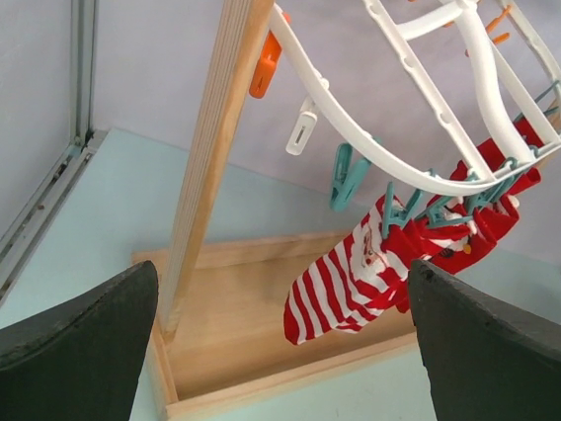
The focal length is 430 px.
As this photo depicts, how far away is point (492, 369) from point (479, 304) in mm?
16

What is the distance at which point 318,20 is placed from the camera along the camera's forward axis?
2.224ft

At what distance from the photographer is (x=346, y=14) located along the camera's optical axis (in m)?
0.669

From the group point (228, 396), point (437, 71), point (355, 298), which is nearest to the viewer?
point (355, 298)

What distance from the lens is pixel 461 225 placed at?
0.404 meters

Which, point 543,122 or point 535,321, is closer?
point 535,321

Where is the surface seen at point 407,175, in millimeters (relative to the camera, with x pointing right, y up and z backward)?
(97, 27, -322)

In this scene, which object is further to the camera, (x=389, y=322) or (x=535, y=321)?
(x=389, y=322)

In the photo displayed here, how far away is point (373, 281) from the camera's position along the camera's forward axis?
16.26 inches

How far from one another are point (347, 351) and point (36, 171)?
0.593 meters

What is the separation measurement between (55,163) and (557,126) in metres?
0.795

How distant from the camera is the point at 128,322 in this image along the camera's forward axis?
12.1 centimetres

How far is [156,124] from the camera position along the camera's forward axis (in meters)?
0.838

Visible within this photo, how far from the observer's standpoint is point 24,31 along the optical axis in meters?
0.544

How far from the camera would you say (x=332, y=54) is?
2.351 ft

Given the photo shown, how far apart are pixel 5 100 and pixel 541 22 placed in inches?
30.95

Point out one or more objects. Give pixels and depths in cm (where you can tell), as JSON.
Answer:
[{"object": "striped sock", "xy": [350, 285], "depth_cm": 44.2}, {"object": "hanger", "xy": [405, 172]}]

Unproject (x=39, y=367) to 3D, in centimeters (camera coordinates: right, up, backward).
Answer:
(-4.4, -2.9, -7.7)
